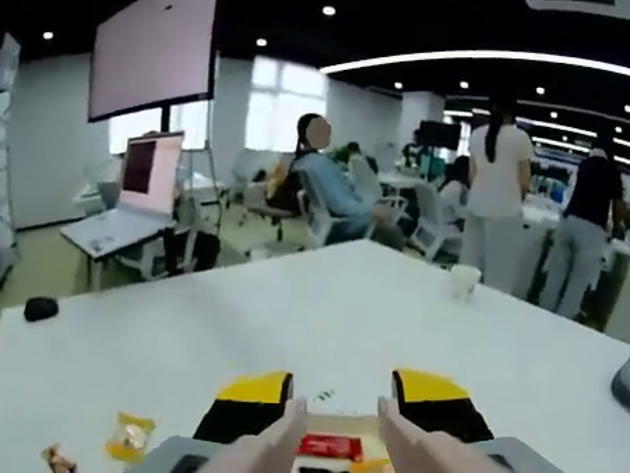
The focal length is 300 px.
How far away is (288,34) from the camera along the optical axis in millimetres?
3866

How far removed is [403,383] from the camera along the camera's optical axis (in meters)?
0.093

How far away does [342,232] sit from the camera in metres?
1.855

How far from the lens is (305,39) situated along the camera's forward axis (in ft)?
13.356

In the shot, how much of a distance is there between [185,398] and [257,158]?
4.815 metres

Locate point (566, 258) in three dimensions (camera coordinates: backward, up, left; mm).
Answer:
(-1438, -154, -1659)

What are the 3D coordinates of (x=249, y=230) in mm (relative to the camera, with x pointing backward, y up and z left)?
(-3519, 66, 795)

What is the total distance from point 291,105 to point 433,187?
13.099ft

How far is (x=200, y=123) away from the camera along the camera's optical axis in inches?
164.51

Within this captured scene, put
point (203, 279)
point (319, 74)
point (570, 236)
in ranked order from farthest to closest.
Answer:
1. point (319, 74)
2. point (570, 236)
3. point (203, 279)

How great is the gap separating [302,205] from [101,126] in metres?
3.424

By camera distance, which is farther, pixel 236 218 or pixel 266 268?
pixel 236 218

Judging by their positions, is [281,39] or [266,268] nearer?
[266,268]

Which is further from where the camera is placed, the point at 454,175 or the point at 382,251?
the point at 454,175

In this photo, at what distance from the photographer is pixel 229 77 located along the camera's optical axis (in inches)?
167.03

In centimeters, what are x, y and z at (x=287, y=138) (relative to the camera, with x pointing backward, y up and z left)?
(-518.8, 178.0, 53.1)

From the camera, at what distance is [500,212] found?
1419 mm

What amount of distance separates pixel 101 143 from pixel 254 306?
4.350 metres

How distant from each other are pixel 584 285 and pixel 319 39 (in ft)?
15.683

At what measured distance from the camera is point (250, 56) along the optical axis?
14.169 feet

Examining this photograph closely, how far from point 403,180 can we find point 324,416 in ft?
11.466

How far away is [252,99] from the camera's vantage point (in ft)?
15.091

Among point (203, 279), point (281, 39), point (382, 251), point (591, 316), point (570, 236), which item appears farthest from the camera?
point (281, 39)
